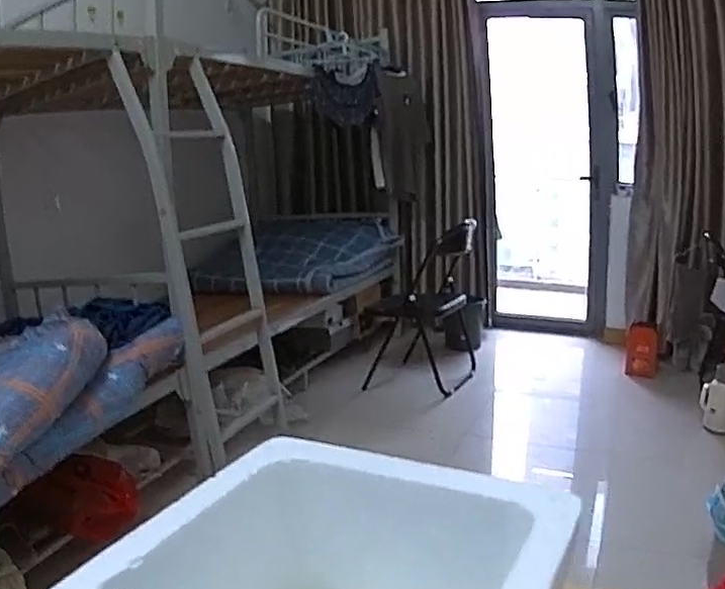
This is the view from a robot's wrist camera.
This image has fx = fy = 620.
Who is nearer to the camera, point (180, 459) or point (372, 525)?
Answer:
Point (372, 525).
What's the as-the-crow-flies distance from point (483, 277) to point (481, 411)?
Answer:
Around 1.26 meters.
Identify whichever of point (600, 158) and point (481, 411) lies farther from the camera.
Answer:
Point (600, 158).
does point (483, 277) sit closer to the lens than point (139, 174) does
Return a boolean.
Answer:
False
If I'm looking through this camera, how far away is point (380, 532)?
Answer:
Around 0.29 meters.
